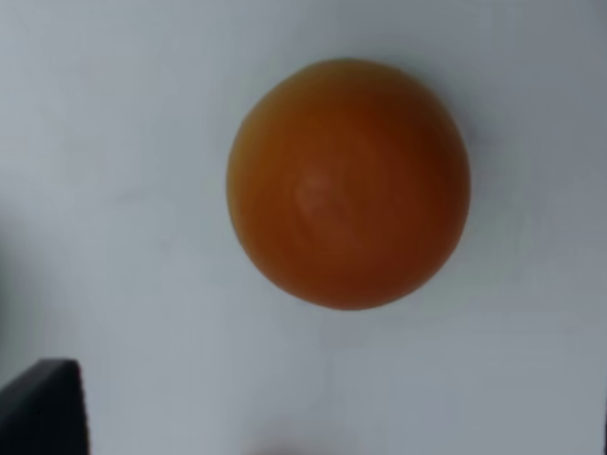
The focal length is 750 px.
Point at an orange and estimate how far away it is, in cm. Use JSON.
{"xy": [350, 181], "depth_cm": 17.9}
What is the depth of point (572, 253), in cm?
23.5
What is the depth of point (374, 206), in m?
0.18
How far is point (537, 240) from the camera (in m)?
0.23
